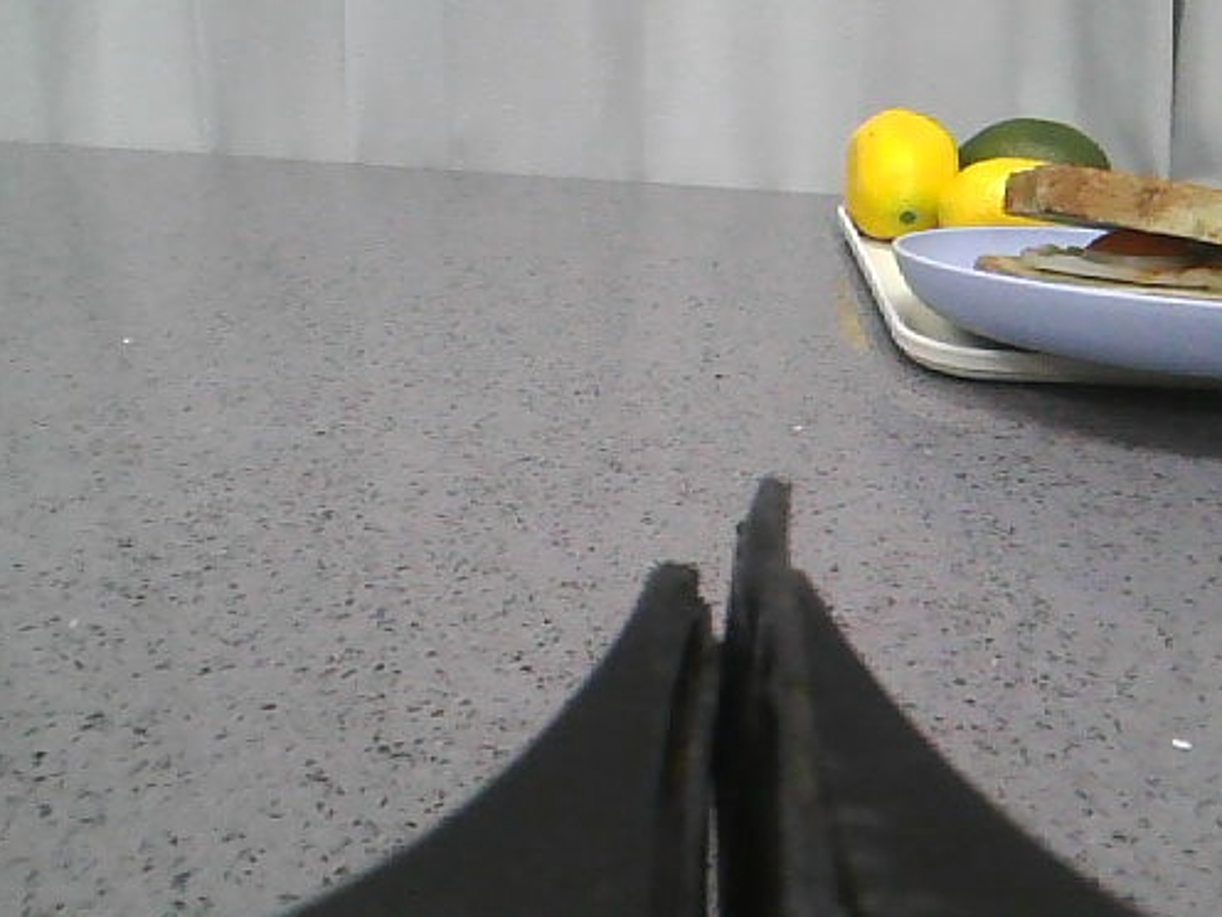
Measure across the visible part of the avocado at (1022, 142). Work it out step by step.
Physical size ≈ 6.8 cm
Edges: (967, 142), (1097, 144)
Size in the image = √((1097 − 967)² + (144 − 142)²) = 130 px
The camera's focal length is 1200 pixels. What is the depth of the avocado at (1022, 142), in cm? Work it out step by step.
Depth = focal length × physical size ÷ size in the image = 1200 × 6.8 ÷ 130 = 62.8 cm
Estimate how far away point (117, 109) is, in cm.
74.5
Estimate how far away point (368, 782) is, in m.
0.23
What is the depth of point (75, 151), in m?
0.75
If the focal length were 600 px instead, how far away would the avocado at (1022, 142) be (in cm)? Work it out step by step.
Depth = focal length × physical size ÷ size in the image = 600 × 6.8 ÷ 130 = 31.4 cm
